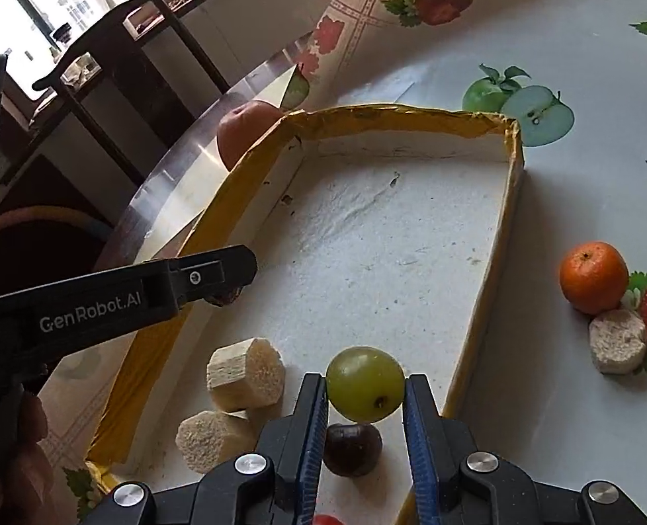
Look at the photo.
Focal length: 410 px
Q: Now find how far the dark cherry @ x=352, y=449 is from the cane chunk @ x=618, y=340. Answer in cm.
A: Roughly 13.0cm.
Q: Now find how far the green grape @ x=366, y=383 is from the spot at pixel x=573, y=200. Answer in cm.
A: Roughly 18.3cm.
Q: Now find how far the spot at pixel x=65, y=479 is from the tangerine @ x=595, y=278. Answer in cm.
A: Roughly 37.6cm.
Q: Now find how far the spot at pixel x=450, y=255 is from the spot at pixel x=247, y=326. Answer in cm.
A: Roughly 13.5cm.
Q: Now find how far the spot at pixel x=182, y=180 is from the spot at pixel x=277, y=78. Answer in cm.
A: Roughly 21.9cm.
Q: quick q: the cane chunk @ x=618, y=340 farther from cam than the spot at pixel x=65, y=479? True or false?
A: False.
